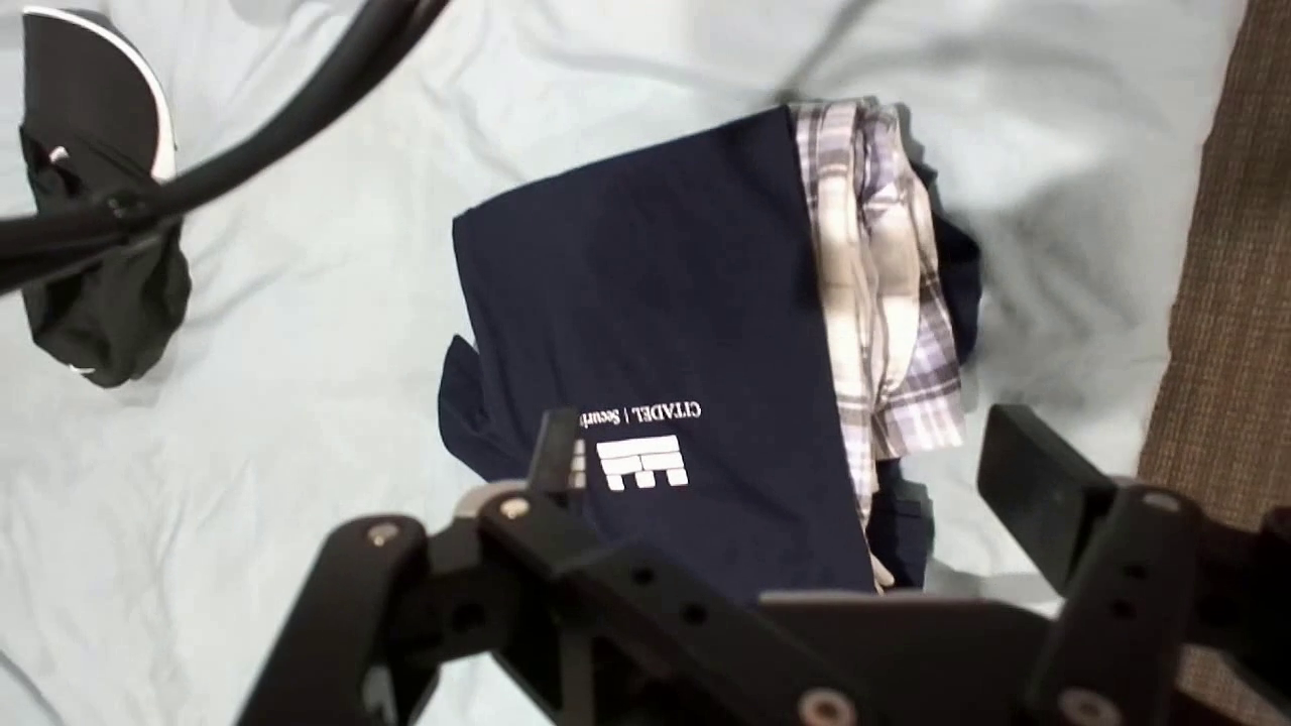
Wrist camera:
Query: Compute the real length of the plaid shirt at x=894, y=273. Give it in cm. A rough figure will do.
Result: 18cm
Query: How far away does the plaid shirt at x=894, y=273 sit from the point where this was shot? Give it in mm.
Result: 358mm
